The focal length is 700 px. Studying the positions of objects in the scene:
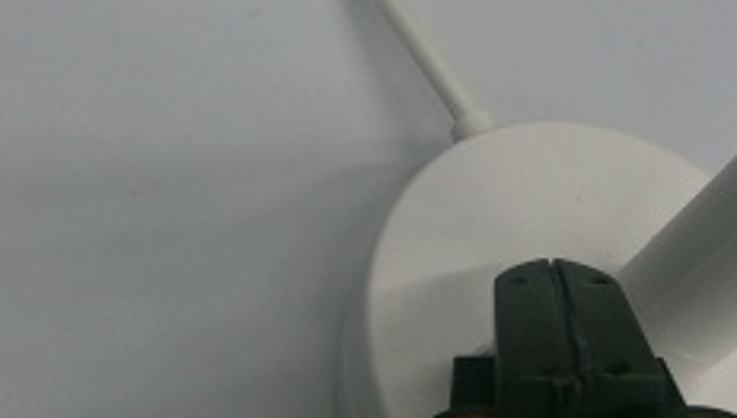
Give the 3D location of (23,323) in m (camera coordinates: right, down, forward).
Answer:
(-0.060, 0.021, 0.132)

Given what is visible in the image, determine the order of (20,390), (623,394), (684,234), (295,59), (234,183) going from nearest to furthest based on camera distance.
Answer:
1. (623,394)
2. (684,234)
3. (20,390)
4. (234,183)
5. (295,59)

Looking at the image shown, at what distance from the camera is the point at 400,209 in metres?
0.124

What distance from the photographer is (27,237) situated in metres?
0.141

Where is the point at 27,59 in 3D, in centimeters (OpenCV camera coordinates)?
(-7.1, -3.1, 16.4)

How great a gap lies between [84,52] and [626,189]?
0.122 metres

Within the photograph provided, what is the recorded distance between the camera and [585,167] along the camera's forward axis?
13.8cm

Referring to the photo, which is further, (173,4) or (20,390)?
(173,4)

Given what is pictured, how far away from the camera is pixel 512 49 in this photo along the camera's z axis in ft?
0.660

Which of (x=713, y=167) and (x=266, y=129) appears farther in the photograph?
(x=713, y=167)

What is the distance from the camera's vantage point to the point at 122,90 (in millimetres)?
164

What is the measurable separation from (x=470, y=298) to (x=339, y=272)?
1.60 inches

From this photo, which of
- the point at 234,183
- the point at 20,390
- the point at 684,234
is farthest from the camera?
the point at 234,183

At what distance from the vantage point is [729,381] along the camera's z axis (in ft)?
0.380

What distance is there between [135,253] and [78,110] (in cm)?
3.7

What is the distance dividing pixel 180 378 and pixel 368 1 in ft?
0.378

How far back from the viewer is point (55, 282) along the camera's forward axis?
13.8 centimetres

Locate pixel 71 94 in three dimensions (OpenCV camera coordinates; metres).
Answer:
(-0.061, -0.024, 0.162)

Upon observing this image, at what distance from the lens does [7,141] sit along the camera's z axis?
15.2 cm

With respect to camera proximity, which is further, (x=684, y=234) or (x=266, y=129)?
(x=266, y=129)

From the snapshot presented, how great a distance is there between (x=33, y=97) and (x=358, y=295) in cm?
8.6

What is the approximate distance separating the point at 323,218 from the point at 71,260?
4.9 centimetres

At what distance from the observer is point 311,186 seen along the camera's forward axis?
0.525 feet
